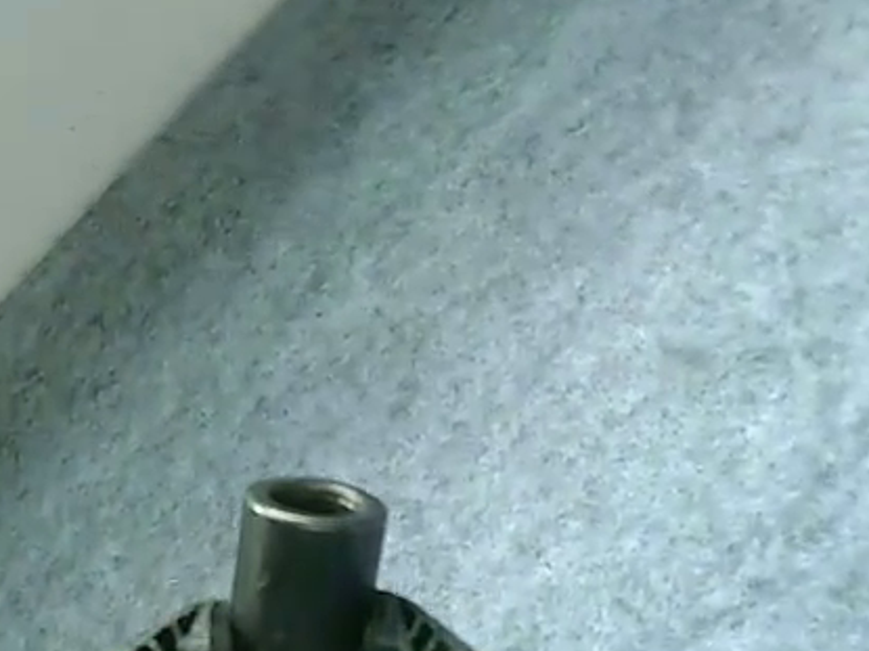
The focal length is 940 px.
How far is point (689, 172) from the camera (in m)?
0.240
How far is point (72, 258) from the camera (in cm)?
38.5
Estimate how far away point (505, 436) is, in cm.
23.3
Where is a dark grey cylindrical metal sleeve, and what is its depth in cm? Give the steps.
Position in the image: (313, 532)
Edges: (230, 616), (360, 637)
Size in pixels = √((360 − 230)² + (637 − 616)²) = 132 px
Physical size ≈ 1.6 cm
Depth = focal length × physical size ÷ size in pixels = 940 × 1.6 ÷ 132 = 11.4 cm
